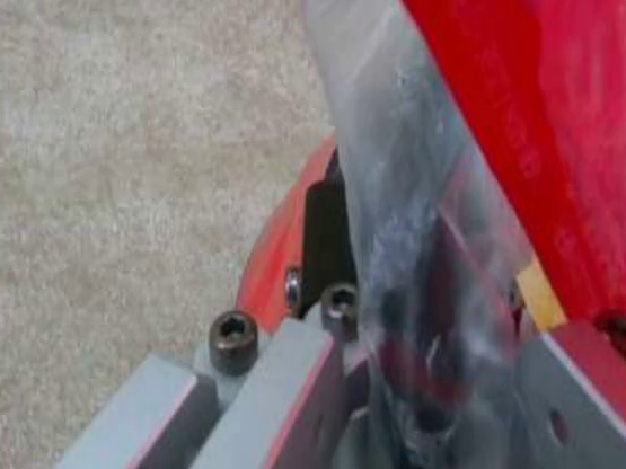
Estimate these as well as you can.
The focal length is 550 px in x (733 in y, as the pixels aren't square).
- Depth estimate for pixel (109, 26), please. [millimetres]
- Depth: 560 millimetres.
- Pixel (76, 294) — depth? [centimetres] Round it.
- 43 centimetres.
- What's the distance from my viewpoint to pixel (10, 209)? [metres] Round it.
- 0.45 metres, roughly.
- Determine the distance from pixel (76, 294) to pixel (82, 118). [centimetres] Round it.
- Estimated: 14 centimetres.
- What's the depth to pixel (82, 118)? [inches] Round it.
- Close to 20 inches.
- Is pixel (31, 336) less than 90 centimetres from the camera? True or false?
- True.
